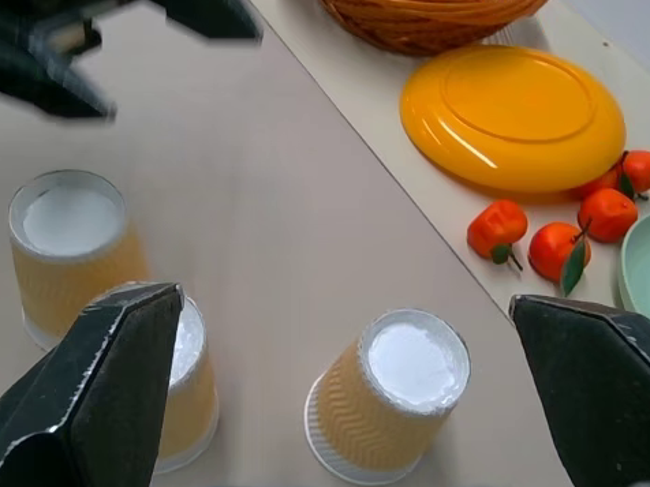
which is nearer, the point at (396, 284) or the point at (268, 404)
The point at (268, 404).

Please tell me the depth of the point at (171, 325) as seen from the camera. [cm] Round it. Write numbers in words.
Ten centimetres.

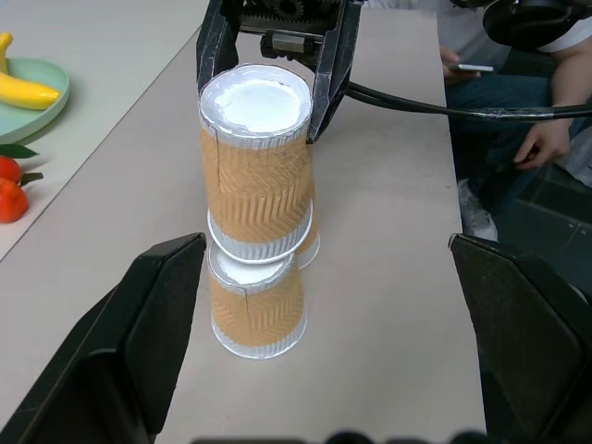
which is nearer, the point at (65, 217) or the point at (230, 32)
The point at (230, 32).

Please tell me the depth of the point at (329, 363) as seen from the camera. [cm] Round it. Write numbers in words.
Twenty-five centimetres.

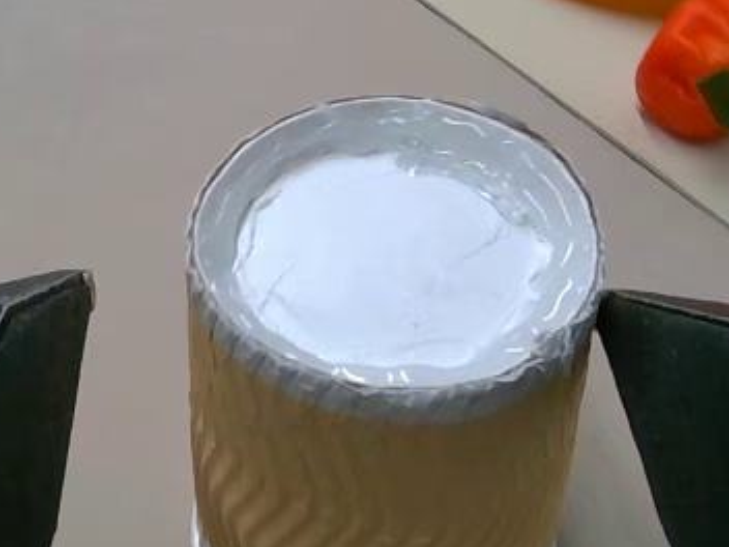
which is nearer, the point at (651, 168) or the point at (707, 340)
The point at (707, 340).

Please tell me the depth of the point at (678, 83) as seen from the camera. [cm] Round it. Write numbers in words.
Twenty-four centimetres.

